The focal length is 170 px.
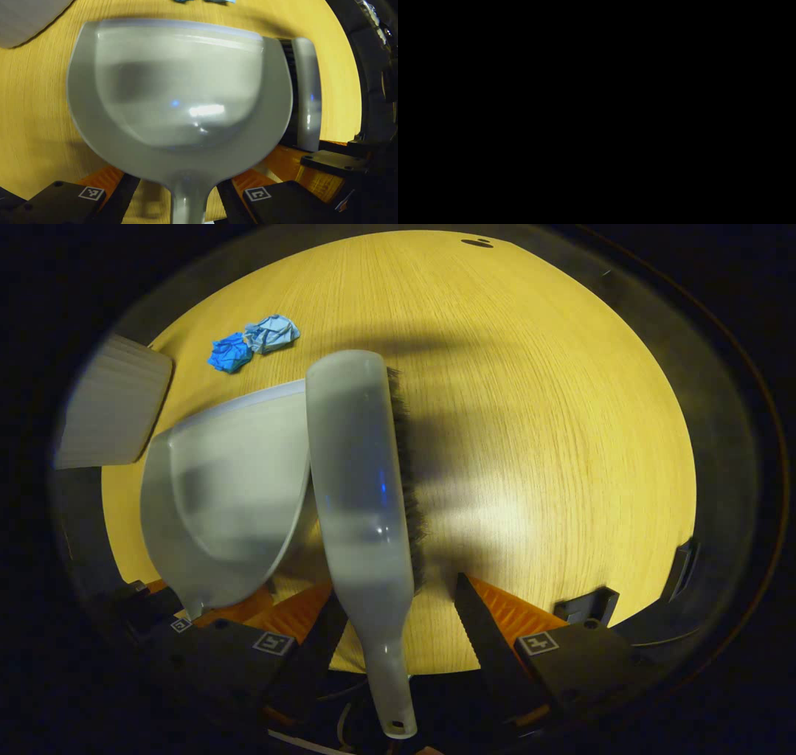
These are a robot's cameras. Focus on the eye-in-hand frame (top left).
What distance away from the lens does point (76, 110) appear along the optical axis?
102 millimetres

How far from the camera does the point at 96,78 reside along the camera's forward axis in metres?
0.126

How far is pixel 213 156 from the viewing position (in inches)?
5.14

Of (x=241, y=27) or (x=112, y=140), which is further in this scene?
(x=241, y=27)

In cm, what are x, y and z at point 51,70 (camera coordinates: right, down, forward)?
(-16.1, -4.9, 11.6)

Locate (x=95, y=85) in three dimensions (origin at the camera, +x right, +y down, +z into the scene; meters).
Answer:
(-0.095, -0.026, 0.125)

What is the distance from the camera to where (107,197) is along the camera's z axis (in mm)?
71

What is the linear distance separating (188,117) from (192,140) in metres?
0.024

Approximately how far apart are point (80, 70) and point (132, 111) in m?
0.066

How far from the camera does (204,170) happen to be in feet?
0.377

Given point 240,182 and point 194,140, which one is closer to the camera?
point 240,182

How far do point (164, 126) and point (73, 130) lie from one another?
9.9 cm

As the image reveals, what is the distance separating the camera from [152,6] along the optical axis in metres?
0.141

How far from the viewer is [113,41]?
0.415ft

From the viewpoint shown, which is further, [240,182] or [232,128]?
[232,128]

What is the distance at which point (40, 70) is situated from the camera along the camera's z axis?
4.38 inches

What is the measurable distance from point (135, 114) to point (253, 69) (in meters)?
0.129

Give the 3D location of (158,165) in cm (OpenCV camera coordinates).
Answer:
(-2.9, 4.7, 11.5)

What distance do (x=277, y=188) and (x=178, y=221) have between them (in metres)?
0.069

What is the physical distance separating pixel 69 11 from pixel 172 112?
0.193 m

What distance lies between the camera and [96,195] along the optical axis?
6.4cm
